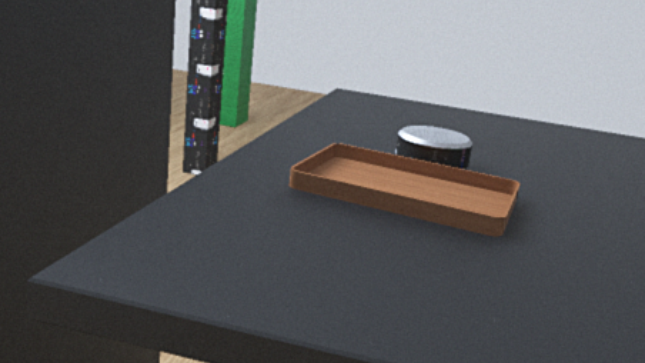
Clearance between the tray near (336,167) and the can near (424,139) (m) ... 0.017 m
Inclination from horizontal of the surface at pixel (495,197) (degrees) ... 2 deg
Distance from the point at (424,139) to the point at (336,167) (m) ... 0.106 m
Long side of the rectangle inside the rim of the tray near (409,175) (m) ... 0.201 m
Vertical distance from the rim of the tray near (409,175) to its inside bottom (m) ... 0.016 m
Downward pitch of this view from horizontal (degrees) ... 18 deg
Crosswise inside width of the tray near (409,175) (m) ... 0.125 m
